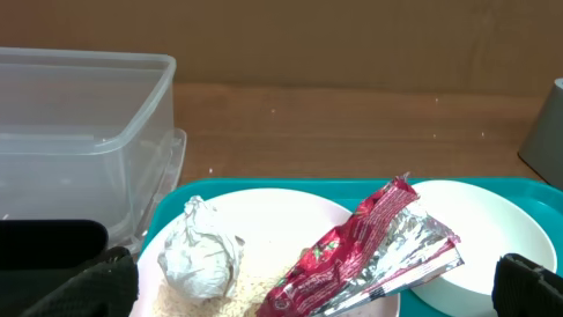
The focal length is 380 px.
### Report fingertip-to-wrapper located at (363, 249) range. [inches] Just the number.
5.5

